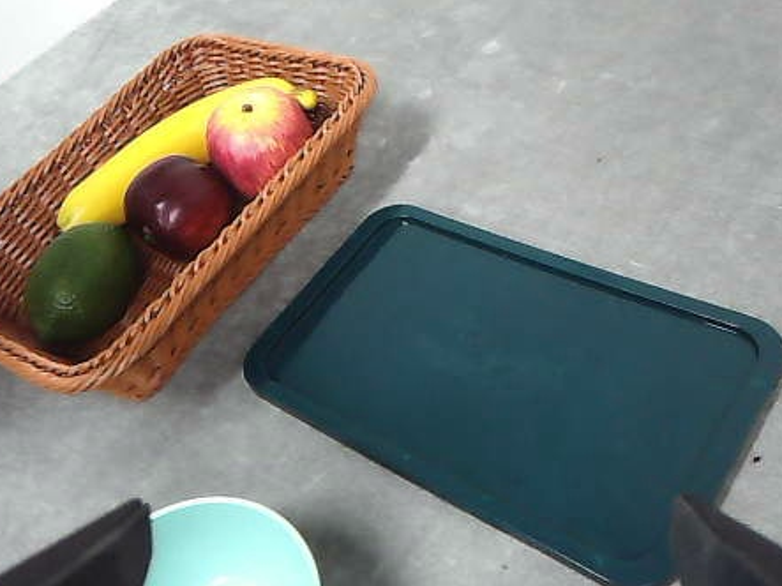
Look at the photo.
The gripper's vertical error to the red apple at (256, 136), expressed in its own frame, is 0.005m up.
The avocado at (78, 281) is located 0.408m from the end effector's fingertips.
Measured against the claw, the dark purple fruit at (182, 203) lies left.
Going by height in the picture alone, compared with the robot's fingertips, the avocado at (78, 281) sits higher.
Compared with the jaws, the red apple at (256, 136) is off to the left.
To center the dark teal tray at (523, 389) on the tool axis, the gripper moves 0.059m right and 0.109m down.
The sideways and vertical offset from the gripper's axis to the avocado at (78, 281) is 0.198m left and 0.072m down.
